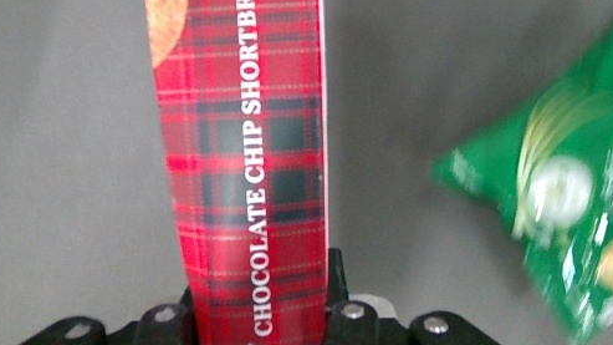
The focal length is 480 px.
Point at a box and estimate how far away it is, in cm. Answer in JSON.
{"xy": [240, 131], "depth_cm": 11.3}
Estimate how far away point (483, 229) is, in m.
0.347
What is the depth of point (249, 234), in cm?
11.6
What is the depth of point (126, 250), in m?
0.339
